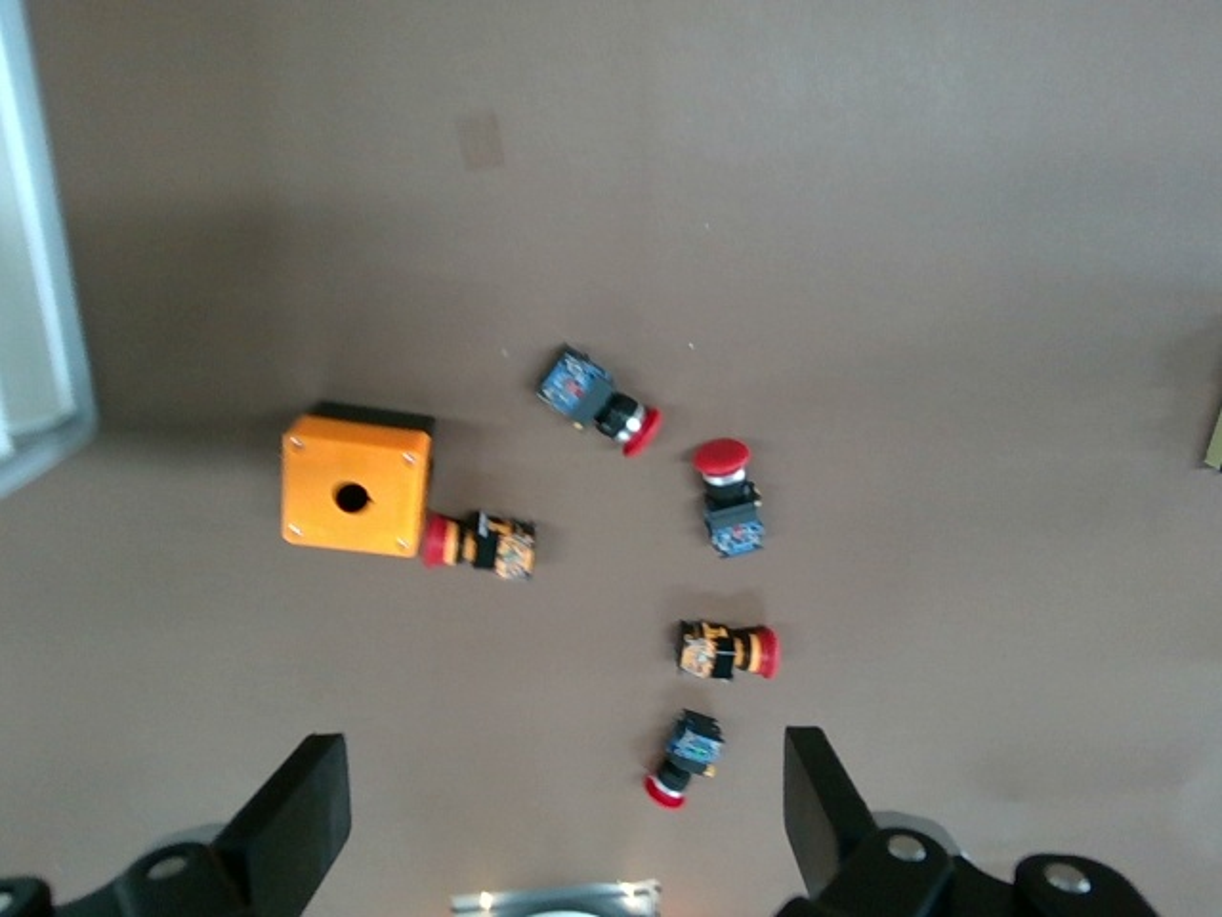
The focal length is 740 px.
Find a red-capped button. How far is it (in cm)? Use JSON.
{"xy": [722, 457], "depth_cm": 49.4}
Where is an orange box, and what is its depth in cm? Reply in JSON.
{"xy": [358, 463], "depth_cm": 43.4}
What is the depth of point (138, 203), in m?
0.42
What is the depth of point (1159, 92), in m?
0.44
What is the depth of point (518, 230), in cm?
44.3
